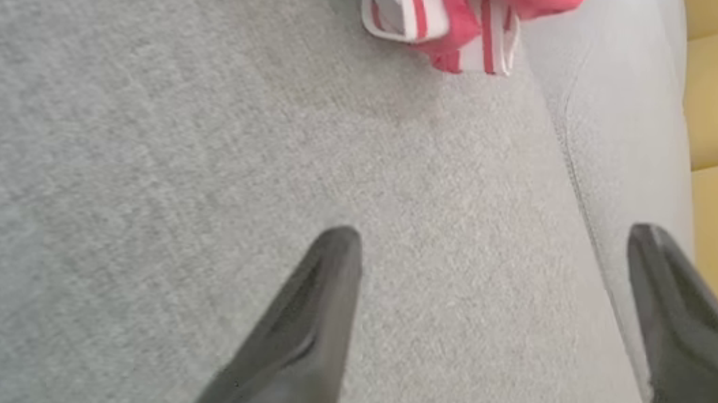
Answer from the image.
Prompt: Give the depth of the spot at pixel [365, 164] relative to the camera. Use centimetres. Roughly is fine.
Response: ~21 centimetres

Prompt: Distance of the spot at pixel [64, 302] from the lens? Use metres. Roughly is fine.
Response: ~0.13 metres

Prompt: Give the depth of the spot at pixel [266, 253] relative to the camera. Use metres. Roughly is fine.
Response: ~0.17 metres

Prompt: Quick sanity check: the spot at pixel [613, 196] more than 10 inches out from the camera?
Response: yes

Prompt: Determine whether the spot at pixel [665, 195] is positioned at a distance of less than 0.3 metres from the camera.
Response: no

